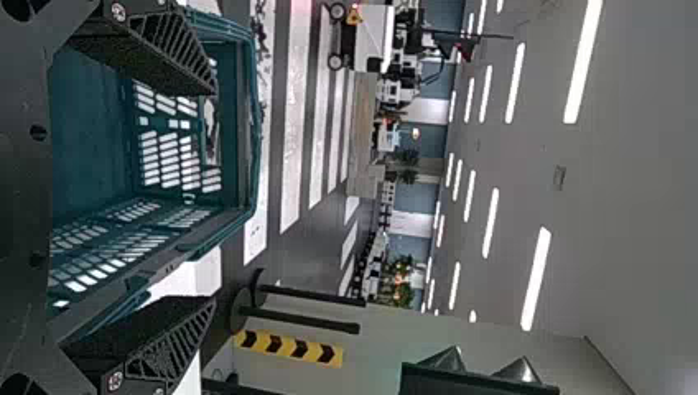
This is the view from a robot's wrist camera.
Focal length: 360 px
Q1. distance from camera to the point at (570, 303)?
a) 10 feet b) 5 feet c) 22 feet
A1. a

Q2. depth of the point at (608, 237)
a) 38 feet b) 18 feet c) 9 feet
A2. c

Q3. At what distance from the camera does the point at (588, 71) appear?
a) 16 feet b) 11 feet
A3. b

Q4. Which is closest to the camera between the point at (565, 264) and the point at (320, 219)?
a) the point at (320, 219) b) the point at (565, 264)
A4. b

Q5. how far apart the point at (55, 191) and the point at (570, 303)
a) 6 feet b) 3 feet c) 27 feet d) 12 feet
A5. d

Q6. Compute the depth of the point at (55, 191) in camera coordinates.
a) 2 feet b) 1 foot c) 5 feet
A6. b

